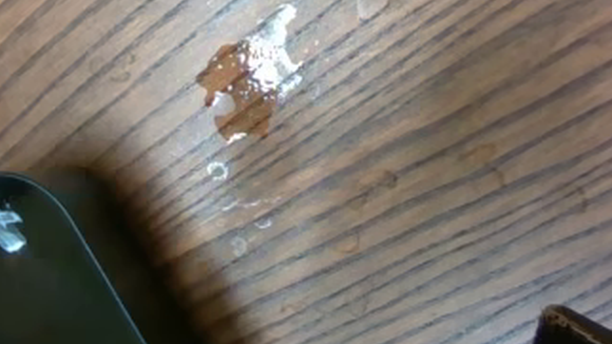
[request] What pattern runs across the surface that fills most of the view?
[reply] Dark, roughly parallel wood-grain lines run diagonally across it.
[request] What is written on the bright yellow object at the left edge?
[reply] The object at the left edge is very dark rather than bright yellow, and no writing can be made out on it.
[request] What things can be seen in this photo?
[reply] A wood-grain surface with a brown and white patch and some faint marks, a dark smooth-edged object at the left, and a small part of something dark at the lower right.
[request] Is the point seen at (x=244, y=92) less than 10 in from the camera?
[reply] Yes
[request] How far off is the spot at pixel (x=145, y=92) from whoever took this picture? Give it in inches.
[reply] 8.1
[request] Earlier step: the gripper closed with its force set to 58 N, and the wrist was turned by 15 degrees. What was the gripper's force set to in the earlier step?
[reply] 58 N
